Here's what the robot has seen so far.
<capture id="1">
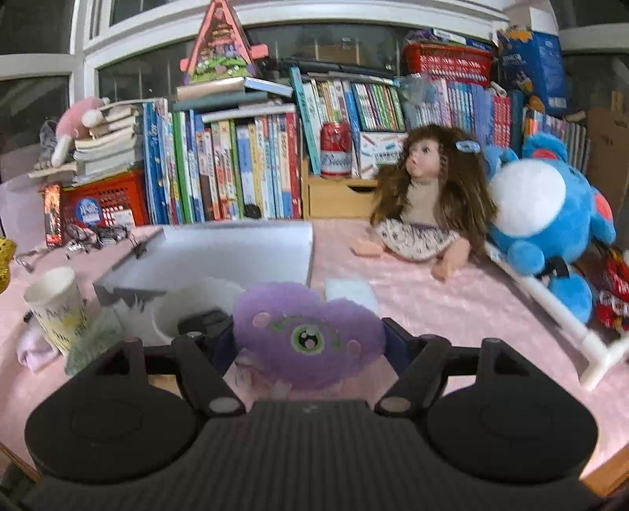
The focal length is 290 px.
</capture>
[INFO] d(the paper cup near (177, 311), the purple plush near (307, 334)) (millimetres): 148
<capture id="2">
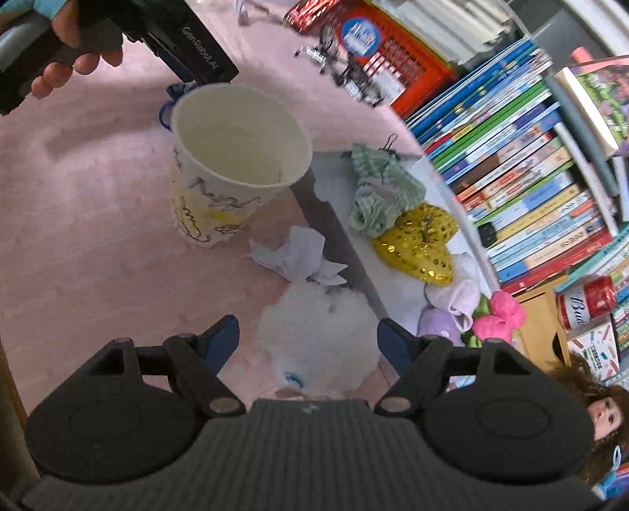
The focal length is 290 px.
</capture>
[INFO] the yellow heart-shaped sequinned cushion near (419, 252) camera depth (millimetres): 262
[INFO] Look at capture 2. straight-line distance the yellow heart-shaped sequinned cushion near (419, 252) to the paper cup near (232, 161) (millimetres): 183
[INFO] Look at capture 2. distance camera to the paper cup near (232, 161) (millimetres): 177
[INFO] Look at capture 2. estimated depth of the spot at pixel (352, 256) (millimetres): 220
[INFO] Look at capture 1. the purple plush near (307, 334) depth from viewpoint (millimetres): 115
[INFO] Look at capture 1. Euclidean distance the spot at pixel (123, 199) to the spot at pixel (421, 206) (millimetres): 639
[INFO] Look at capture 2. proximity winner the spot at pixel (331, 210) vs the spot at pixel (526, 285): spot at pixel (331, 210)
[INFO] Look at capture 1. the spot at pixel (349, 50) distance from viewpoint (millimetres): 709
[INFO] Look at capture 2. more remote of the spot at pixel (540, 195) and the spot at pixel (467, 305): spot at pixel (540, 195)
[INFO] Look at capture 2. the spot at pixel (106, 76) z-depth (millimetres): 201
